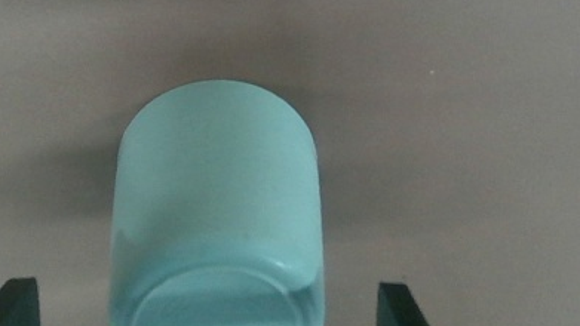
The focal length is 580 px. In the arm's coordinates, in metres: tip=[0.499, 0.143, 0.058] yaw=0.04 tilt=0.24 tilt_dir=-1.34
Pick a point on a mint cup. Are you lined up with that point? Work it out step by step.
Mint cup: pixel (215, 280)
Going straight down, the gripper lands at: (213, 295)
Offset right in the picture ≈ 0.002 m
Offset up in the picture ≈ 0.022 m
Picture right, in the arm's axes = (cos(yaw), sin(yaw)) = (cos(0.04), sin(0.04)) = (0.999, 0.040)
Picture up, in the arm's axes = (-sin(yaw), cos(yaw)) = (-0.040, 0.999)
Move = offset right × picture right + offset up × picture up = 0.002 × (0.999, 0.040) + 0.022 × (-0.040, 0.999) = (0.001, 0.022) m
Goal = tip + move = (0.499, 0.143) + (0.001, 0.022) = (0.500, 0.165) m
Distance to move = √(0.001² + 0.022²) = 0.022 m
Lined up (within 0.02 m)? 0.022 ≥ 0.02, so no
